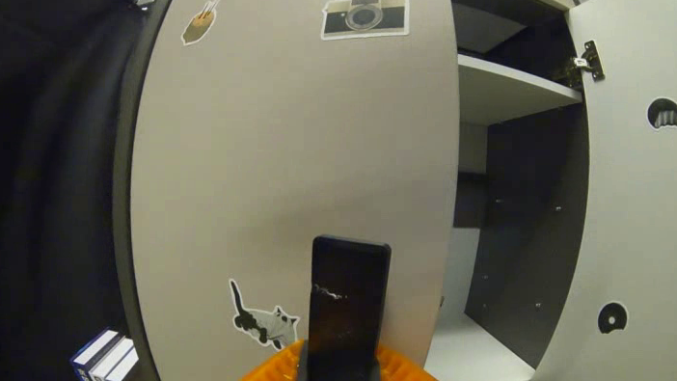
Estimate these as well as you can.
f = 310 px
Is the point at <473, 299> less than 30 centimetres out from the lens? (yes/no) No
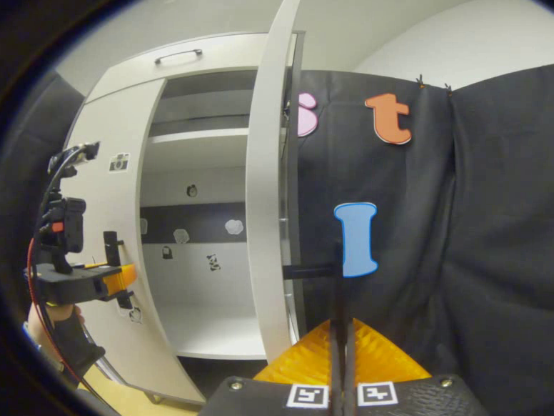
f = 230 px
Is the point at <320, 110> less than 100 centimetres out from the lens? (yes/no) Yes
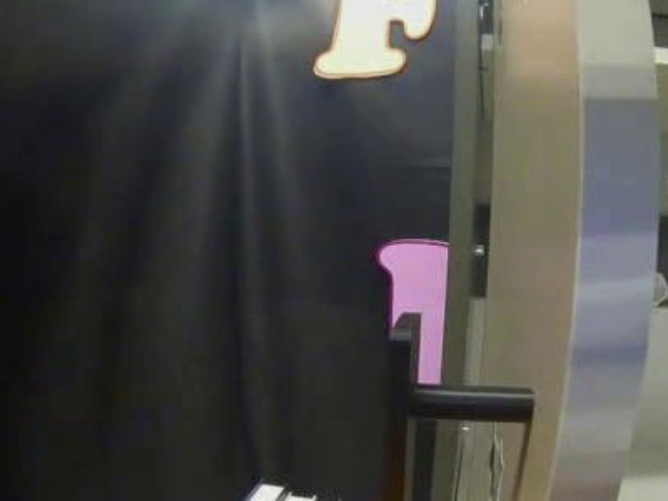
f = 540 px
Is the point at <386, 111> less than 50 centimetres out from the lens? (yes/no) No
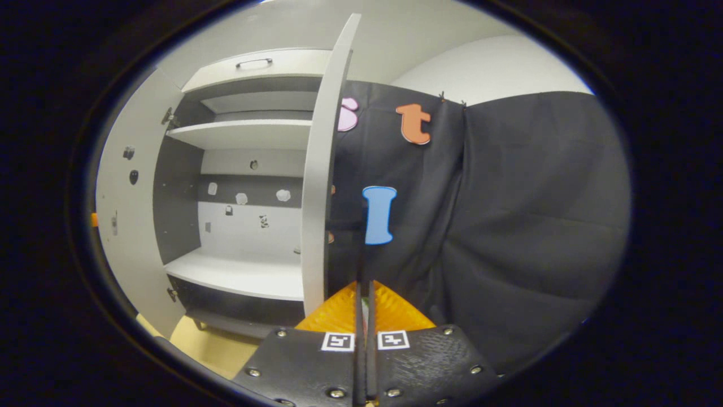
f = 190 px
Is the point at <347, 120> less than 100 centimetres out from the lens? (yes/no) Yes
